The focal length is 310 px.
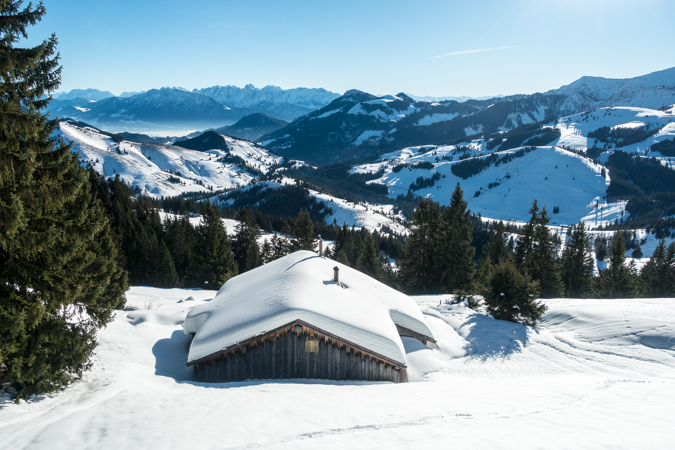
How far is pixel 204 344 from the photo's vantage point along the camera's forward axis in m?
13.6

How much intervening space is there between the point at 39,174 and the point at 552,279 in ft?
137

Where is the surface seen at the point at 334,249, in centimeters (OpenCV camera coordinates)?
(-61, 521, 6450)

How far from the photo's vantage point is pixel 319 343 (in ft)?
43.5

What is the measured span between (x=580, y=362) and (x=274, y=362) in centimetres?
1578

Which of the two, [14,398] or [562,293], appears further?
[562,293]

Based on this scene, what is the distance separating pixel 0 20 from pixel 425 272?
3695 cm

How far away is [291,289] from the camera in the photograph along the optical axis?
15.2 m

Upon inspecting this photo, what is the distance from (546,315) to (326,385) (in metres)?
19.0

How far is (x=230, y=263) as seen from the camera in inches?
1646

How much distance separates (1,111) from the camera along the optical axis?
725 cm

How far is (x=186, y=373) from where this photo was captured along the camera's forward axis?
13.9m

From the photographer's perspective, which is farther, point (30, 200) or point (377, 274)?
point (377, 274)

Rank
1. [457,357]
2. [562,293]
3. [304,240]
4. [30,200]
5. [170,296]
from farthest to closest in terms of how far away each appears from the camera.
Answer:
1. [304,240]
2. [562,293]
3. [170,296]
4. [457,357]
5. [30,200]

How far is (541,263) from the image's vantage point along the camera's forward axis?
34062mm

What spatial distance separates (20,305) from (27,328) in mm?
980

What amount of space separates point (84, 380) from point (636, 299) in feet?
122

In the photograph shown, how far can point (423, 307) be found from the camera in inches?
973

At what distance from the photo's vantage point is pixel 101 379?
11172 millimetres

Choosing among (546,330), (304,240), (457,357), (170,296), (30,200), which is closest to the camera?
(30,200)

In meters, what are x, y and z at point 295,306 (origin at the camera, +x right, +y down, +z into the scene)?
(-1.82, 3.51, 13.37)

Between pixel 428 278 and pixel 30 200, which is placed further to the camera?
pixel 428 278

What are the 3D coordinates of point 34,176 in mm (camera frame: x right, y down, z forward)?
(-8286, -1324, 8461)
